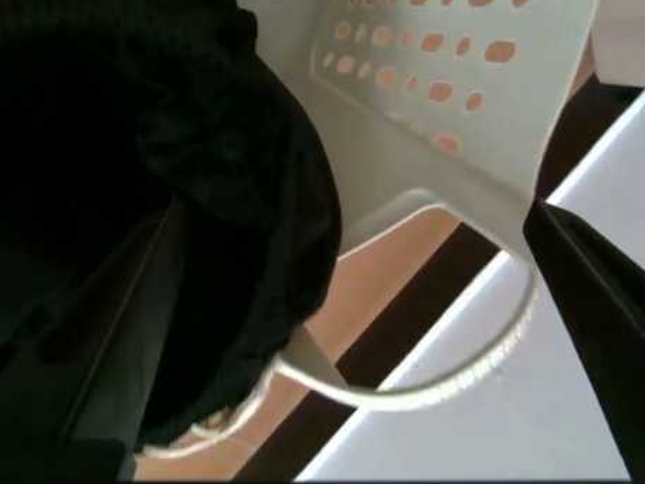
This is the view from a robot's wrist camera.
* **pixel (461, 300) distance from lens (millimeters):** 656
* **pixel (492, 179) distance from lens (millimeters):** 269
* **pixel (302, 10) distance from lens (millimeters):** 492
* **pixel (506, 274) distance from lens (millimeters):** 634
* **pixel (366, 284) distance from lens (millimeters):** 713
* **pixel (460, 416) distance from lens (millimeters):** 569
